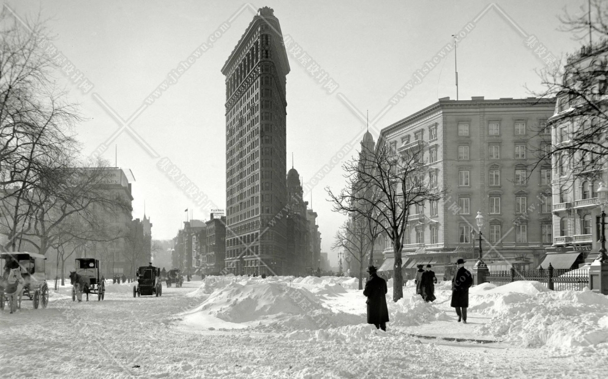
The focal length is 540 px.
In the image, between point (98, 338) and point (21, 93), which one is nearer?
point (98, 338)

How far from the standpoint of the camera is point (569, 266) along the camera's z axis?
157ft

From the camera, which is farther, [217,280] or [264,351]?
[217,280]

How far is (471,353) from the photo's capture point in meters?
11.1

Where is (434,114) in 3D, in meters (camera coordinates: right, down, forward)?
(16.55, -9.60, 67.94)

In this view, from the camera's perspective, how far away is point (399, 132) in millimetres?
75062

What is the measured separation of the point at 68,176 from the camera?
74.0 feet

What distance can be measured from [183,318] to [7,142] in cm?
859

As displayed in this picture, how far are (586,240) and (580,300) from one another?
106ft

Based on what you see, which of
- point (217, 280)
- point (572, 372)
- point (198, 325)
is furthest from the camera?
point (217, 280)

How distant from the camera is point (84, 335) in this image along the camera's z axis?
13469 mm

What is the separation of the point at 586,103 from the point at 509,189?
55.1 m

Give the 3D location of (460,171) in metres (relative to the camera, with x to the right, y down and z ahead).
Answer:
(19.38, -2.24, 66.44)

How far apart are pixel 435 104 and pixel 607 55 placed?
2145 inches

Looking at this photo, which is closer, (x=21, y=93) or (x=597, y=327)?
(x=597, y=327)

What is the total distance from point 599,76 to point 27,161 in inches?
699

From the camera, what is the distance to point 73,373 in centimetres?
876

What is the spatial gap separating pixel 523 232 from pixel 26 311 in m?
57.2

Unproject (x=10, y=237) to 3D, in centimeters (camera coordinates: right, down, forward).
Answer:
(-1810, 297, 3303)

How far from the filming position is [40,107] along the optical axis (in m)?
19.0

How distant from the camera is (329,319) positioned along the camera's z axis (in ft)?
53.0

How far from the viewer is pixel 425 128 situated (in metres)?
69.9

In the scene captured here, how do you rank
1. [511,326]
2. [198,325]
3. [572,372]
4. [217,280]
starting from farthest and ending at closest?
[217,280]
[198,325]
[511,326]
[572,372]
